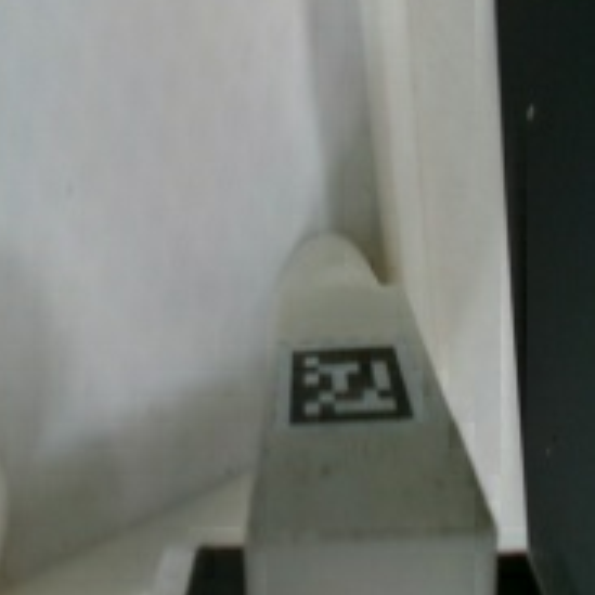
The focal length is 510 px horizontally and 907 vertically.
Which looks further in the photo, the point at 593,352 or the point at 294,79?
the point at 593,352

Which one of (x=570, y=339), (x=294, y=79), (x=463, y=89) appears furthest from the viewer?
(x=570, y=339)

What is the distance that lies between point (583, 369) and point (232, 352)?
114mm

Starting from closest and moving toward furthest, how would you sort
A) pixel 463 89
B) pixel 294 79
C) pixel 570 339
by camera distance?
pixel 463 89 < pixel 294 79 < pixel 570 339

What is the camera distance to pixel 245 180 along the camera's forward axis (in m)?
0.147

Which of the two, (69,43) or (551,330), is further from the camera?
(551,330)

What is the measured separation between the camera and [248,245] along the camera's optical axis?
0.149 metres

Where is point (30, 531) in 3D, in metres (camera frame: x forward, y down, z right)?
(0.156, 0.039, -0.079)

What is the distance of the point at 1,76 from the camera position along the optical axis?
13.9 cm

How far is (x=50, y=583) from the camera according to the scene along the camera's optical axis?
15.2cm

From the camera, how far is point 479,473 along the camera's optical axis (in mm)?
135

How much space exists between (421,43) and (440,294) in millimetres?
35

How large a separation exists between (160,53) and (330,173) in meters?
0.049

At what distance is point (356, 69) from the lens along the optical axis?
0.473ft

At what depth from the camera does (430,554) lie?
6.2 cm

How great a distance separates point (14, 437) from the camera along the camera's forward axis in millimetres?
152

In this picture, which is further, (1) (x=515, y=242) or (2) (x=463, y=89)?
(1) (x=515, y=242)

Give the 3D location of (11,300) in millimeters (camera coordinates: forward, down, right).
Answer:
(147, 1, -79)

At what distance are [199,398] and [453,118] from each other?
0.277 ft

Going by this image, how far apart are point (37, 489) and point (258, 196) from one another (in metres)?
0.081

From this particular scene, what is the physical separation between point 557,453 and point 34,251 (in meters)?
0.165

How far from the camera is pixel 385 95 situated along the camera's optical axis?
12.2cm

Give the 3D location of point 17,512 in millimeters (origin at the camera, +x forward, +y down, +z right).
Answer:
(155, 36, -82)
